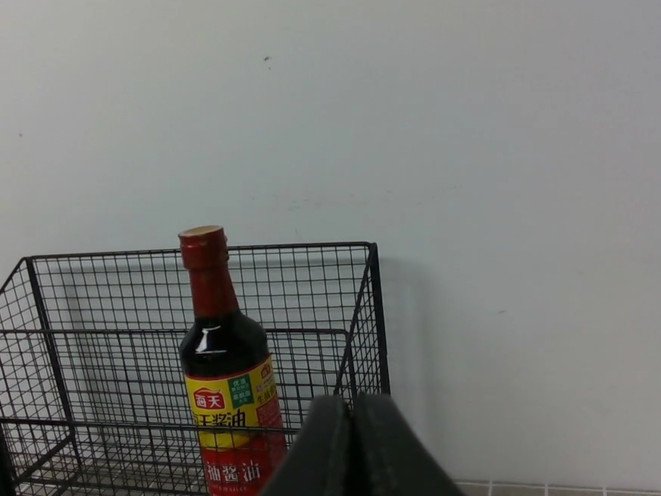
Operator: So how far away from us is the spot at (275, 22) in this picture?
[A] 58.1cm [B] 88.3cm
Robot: A
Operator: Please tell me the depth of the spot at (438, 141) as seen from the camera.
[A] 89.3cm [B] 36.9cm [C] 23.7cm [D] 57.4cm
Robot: D
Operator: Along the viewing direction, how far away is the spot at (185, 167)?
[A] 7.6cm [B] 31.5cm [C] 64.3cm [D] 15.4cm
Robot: C
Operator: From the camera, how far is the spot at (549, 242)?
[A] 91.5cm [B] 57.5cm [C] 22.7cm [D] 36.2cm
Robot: B
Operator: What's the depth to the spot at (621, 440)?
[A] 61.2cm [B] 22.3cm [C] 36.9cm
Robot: A
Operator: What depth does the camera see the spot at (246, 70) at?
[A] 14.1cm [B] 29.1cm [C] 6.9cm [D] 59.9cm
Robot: D
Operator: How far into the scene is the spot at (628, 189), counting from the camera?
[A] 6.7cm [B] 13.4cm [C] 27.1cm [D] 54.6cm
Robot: D
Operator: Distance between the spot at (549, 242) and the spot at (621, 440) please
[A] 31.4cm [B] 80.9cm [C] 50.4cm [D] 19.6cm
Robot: D
